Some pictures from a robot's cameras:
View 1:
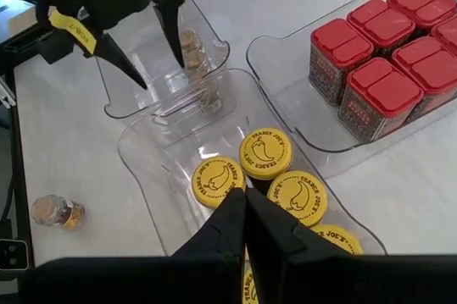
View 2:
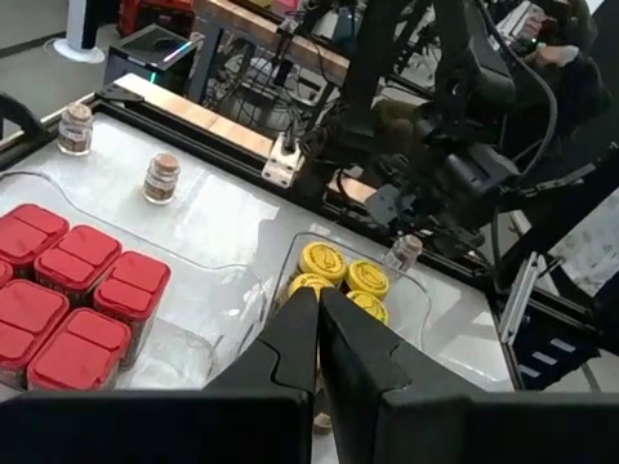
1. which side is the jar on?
left
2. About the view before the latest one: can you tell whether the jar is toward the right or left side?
right
